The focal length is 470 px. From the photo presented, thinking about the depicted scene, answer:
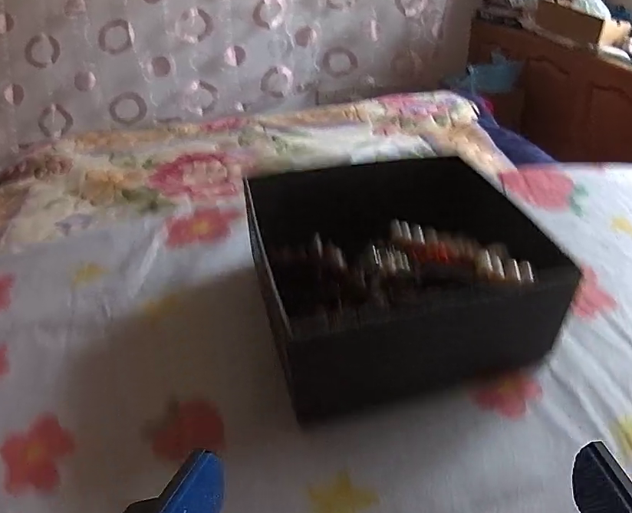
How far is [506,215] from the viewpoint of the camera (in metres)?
0.225

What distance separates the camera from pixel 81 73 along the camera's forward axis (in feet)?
5.559

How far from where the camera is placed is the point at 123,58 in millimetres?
1721

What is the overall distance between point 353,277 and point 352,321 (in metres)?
0.063

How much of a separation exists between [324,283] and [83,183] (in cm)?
97.1

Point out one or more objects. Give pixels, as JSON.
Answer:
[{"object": "open black box", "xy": [408, 290]}]

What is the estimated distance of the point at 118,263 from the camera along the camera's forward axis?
292 mm

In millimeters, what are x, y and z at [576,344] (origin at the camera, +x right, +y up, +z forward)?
(134, -44, 215)

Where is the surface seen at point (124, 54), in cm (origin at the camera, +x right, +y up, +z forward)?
(-81.0, 84.3, 171.3)

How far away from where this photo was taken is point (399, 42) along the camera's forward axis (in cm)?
196.9

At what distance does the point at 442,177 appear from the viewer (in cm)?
27.1

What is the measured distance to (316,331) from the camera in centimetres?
15.5

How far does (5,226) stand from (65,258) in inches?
28.33

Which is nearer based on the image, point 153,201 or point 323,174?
point 323,174

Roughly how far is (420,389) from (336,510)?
2.47 inches

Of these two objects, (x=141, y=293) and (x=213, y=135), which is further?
(x=213, y=135)

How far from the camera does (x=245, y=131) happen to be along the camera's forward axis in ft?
4.105

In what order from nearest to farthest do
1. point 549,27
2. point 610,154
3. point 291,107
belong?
point 610,154 < point 549,27 < point 291,107
